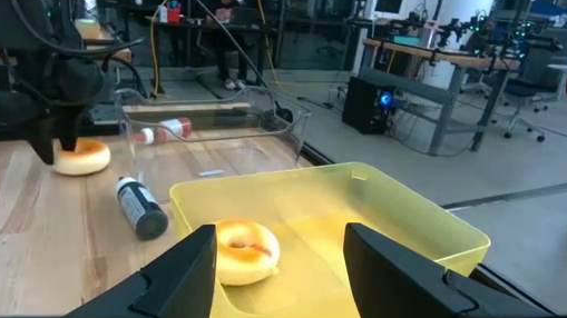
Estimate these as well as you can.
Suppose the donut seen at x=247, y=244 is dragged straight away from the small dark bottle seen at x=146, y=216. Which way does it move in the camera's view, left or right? Right.
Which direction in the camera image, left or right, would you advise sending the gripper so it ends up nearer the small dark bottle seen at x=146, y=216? Left.
